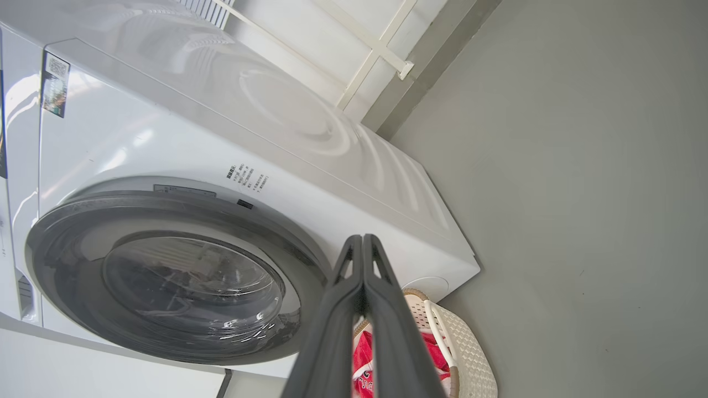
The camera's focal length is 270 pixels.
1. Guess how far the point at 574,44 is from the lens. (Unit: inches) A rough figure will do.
The point at 574,44 sits about 25 in away.
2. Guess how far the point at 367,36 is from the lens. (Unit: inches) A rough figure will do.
The point at 367,36 sits about 45 in away.
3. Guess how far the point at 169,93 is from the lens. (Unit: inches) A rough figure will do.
The point at 169,93 sits about 14 in away.
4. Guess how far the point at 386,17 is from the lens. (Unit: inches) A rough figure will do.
The point at 386,17 sits about 45 in away.
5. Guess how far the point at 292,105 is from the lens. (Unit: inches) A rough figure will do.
The point at 292,105 sits about 23 in away.
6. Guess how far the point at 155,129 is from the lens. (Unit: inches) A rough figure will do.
The point at 155,129 sits about 13 in away.
